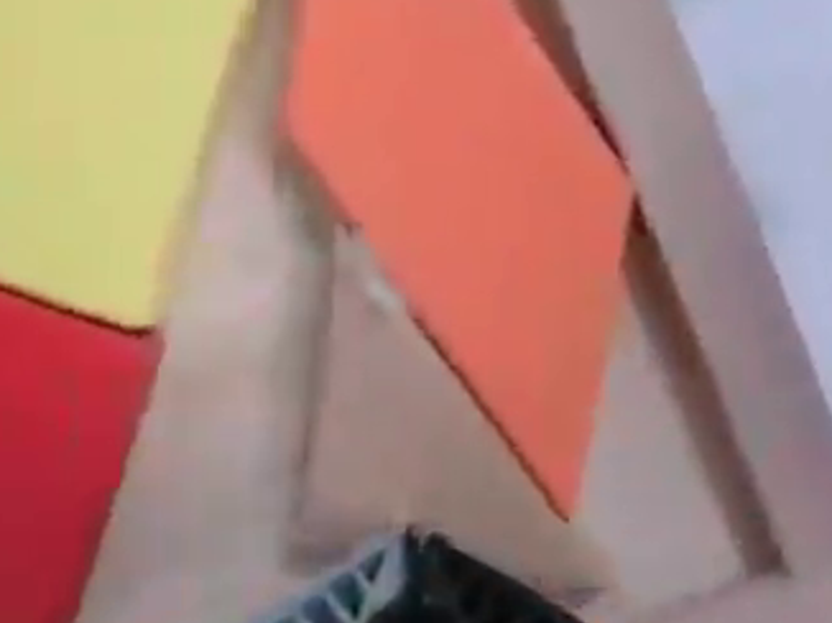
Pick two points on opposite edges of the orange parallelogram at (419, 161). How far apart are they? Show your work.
Actual size ≈ 2.4 cm
Endpoints: (339, 213), (558, 72)
Size in the image = √((558 - 339)² + (213 - 72)²) = 260 px
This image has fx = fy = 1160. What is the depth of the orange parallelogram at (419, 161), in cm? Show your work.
Depth = focal length × actual size / size in the image = 1160 × 2.4 / 260 = 10.7 cm
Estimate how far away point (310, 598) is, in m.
0.108
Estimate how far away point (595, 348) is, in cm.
11.3
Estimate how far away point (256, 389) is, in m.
0.114
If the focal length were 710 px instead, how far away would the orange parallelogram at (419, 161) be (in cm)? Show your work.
Depth = focal length × actual size / size in the image = 710 × 2.4 / 260 = 6.6 cm
